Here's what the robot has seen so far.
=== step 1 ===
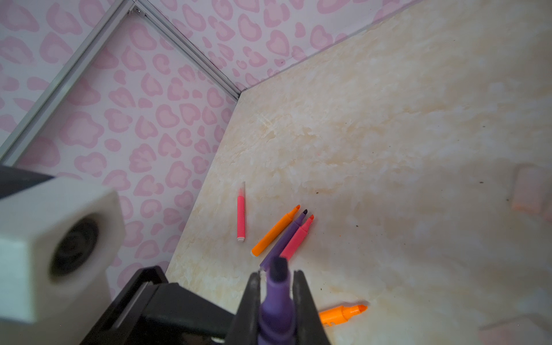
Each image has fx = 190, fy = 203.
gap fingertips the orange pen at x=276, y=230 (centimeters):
25
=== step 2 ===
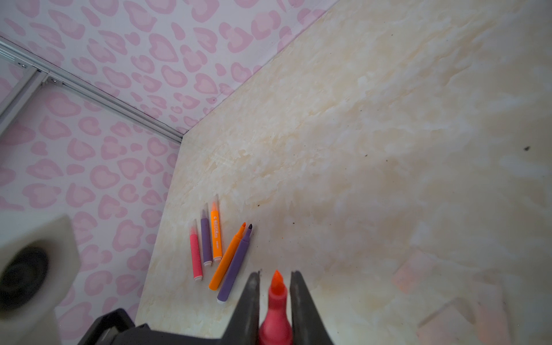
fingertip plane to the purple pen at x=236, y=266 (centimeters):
15
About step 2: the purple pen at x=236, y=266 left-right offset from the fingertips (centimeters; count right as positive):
-6
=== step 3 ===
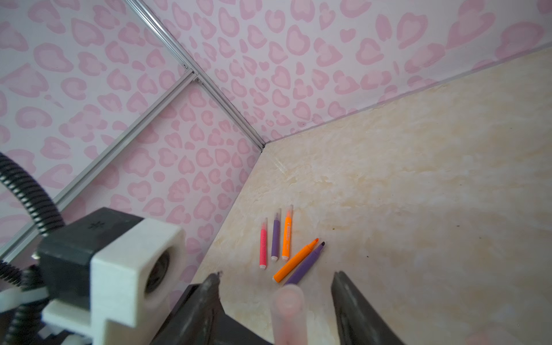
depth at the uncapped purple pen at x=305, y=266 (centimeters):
37
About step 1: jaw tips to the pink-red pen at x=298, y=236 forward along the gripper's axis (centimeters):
17
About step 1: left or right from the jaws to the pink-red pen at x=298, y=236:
right
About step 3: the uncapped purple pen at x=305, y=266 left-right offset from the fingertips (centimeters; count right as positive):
+6
